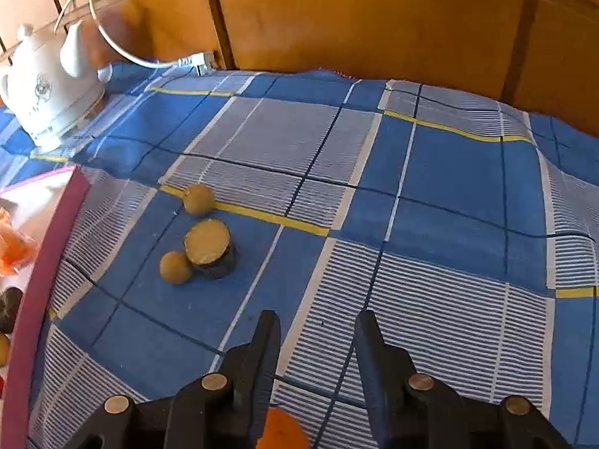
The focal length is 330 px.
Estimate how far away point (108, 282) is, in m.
0.223
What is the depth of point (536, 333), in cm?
17.8
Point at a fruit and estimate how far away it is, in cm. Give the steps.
Position in the image: (174, 268)
Edges: (169, 251), (180, 284)
Size in pixels = √((180 - 169)² + (284 - 251)²) = 35 px
Real size ≈ 2.4 cm
Distance from the camera = focal length × real size / size in pixels = 330 × 2.4 / 35 = 22.6 cm
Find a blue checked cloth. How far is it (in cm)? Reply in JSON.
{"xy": [531, 260], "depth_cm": 20.7}
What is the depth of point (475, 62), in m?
0.312
